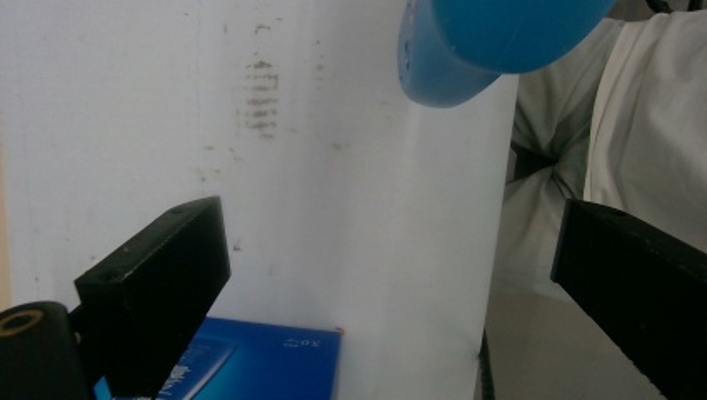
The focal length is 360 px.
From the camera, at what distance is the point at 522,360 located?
105.4 centimetres

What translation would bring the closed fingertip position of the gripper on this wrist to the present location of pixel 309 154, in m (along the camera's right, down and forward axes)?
(-0.052, -0.052, 0.234)

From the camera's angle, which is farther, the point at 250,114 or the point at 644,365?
the point at 250,114

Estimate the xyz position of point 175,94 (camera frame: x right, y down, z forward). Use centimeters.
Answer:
(-17.1, -10.2, 34.6)

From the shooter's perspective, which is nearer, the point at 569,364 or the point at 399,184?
the point at 399,184

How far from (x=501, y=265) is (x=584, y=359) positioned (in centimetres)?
82.6

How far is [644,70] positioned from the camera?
369 mm

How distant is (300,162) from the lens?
1.147ft

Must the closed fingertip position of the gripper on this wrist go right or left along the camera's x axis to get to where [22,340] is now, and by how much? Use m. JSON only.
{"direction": "left", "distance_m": 0.058}

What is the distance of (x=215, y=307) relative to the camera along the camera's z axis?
37.5 centimetres

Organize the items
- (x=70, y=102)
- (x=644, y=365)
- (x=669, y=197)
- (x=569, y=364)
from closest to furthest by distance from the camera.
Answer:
1. (x=644, y=365)
2. (x=669, y=197)
3. (x=70, y=102)
4. (x=569, y=364)

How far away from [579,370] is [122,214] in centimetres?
122.8

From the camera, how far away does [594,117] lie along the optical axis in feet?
1.305

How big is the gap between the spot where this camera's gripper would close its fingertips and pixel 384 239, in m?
0.246

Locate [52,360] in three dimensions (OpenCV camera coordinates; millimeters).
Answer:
(-42, 22, 50)

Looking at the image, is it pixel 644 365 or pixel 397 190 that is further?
pixel 397 190

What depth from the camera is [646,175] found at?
0.352 metres

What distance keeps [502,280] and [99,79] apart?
52.6cm

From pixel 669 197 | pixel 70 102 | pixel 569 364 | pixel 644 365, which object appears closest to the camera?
pixel 644 365

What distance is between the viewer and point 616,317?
0.077m

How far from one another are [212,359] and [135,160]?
0.206 metres

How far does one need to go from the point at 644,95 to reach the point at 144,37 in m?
0.487

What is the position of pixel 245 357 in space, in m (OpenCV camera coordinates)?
(-0.094, 0.137, 0.314)

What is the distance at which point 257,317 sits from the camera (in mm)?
375

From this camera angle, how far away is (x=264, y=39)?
13.18 inches

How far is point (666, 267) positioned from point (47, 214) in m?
0.483

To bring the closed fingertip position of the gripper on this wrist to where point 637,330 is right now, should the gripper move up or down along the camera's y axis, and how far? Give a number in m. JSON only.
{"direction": "down", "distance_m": 0.019}
